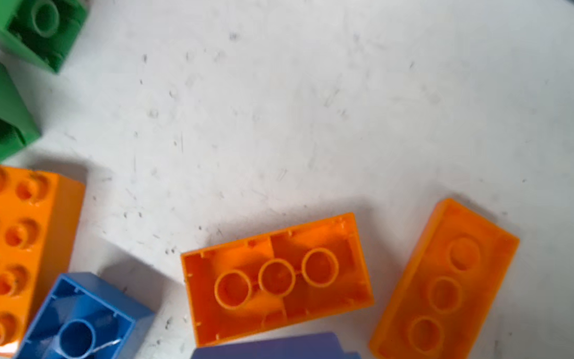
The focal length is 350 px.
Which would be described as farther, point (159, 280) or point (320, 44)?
point (320, 44)

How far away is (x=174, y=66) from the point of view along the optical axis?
0.531 ft

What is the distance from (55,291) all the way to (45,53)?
10.0 centimetres

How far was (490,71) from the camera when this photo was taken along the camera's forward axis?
163 mm

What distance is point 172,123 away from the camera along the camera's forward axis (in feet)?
0.51

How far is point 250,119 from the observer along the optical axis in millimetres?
157

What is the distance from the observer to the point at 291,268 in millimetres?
126

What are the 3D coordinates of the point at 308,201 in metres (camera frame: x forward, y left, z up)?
(0.149, -0.009, -0.010)

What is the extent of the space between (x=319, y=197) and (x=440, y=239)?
1.97 inches

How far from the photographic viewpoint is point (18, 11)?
0.14 m

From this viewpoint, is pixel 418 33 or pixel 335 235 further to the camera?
pixel 418 33

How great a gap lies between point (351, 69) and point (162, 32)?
0.285ft

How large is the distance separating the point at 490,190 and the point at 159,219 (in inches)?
5.56

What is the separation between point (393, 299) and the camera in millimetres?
132

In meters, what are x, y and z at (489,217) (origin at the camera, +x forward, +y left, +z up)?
(0.149, -0.086, -0.016)

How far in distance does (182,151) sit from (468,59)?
0.435 feet

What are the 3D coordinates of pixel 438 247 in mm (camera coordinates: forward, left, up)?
(136, -59, -25)

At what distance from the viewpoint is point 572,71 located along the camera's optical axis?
6.42 inches

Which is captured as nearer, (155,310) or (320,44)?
(155,310)

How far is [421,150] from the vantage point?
0.15 meters

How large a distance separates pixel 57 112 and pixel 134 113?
34 millimetres
